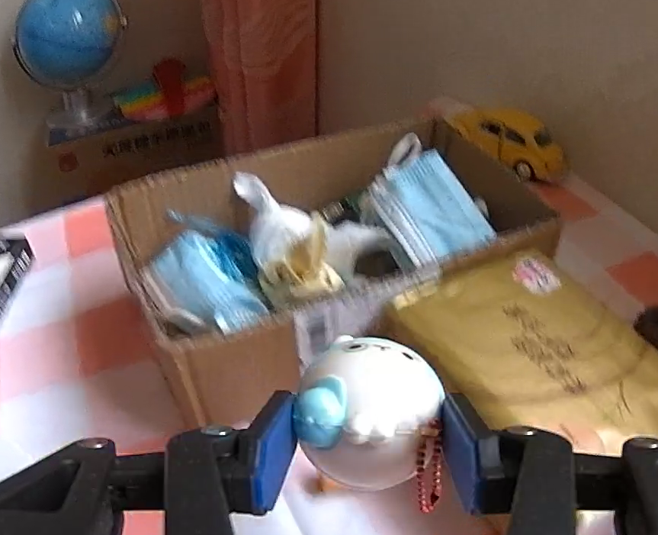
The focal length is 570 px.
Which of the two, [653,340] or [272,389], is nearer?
[272,389]

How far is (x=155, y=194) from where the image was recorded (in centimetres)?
32.6

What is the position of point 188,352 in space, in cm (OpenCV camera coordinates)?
(-5.7, 3.4, 22.3)

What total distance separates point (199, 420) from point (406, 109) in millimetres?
549

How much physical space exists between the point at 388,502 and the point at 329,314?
9.0 cm

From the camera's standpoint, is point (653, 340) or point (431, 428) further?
point (653, 340)

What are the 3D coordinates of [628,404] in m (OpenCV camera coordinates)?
(0.120, 0.056, 0.203)

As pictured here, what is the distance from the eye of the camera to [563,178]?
461mm

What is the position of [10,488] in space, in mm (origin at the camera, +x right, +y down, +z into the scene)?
(-53, 36, 78)

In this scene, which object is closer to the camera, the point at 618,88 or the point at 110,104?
the point at 618,88

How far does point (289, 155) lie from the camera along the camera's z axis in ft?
1.16

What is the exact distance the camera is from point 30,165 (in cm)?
114.2

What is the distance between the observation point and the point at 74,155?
952 millimetres

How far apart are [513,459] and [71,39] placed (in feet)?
3.29

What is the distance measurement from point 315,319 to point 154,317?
6.9 centimetres

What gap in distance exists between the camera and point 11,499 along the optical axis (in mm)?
76

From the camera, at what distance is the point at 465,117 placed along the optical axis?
1.623ft

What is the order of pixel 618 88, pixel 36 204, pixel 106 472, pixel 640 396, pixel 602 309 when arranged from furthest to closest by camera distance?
pixel 36 204, pixel 618 88, pixel 602 309, pixel 640 396, pixel 106 472

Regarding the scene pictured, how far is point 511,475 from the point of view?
0.317 feet

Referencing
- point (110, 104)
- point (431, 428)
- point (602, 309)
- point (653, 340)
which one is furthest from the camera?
point (110, 104)

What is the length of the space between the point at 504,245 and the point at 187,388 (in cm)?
16.9

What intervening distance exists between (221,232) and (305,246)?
0.309 ft

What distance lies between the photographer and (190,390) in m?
0.24
